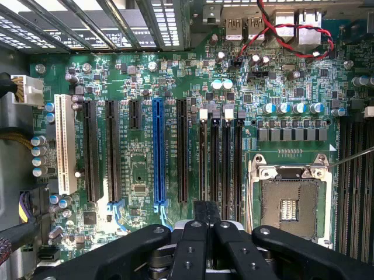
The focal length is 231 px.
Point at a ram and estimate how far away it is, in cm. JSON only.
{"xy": [227, 169], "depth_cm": 20.2}
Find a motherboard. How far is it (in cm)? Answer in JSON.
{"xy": [141, 175], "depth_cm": 20.7}
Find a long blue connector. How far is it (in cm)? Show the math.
Location: (157, 152)
Edge pixels: (158, 97), (160, 204)
Apparent size = √((160 − 158)² + (204 − 97)²) = 107 px
True size ≈ 9.1 cm
Depth = focal length × true size / apparent size = 231 × 9.1 / 107 = 19.6 cm
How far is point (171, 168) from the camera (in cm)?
20.5
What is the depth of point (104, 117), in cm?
20.3
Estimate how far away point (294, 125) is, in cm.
20.1
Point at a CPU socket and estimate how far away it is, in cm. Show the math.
Location: (288, 204)
Edge pixels: (249, 200), (331, 200)
Apparent size = 331 − 249 = 82 px
True size ≈ 7.4 cm
Depth = focal length × true size / apparent size = 231 × 7.4 / 82 = 20.8 cm
